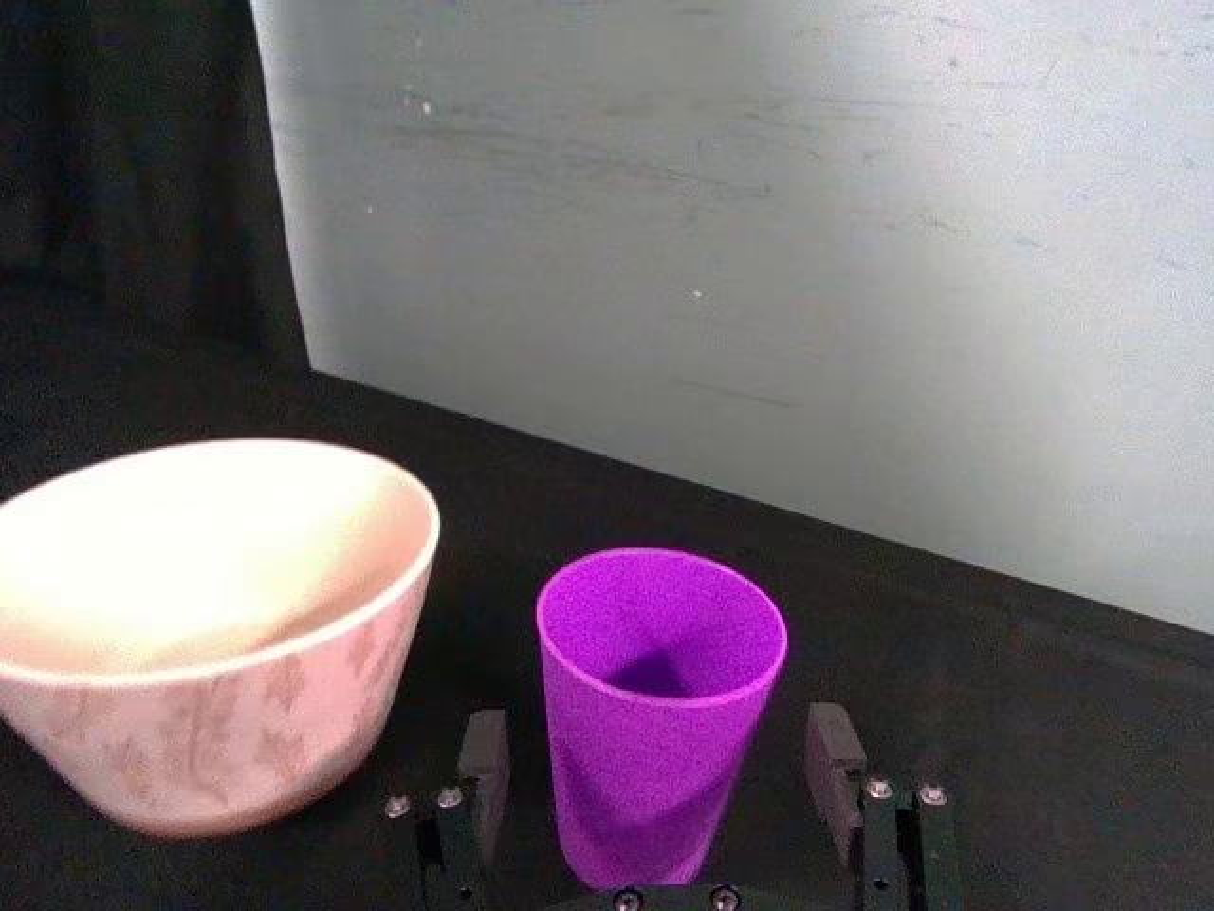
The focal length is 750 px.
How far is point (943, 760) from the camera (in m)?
0.273
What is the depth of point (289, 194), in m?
0.927
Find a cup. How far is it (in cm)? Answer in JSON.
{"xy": [664, 646], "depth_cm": 23.1}
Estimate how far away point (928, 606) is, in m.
0.354
